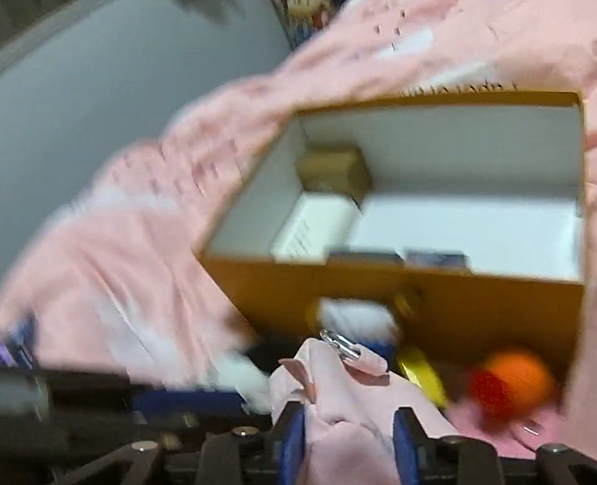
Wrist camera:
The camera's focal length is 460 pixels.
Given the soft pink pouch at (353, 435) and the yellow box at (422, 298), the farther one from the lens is the yellow box.
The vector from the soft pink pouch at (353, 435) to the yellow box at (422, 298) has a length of 19 cm.
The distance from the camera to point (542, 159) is 41 cm.
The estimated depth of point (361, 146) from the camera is 50 cm.
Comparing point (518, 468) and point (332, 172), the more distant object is point (332, 172).
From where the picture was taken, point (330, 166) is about 49 cm away.
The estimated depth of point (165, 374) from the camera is 39 cm.
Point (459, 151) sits 45 cm from the camera.
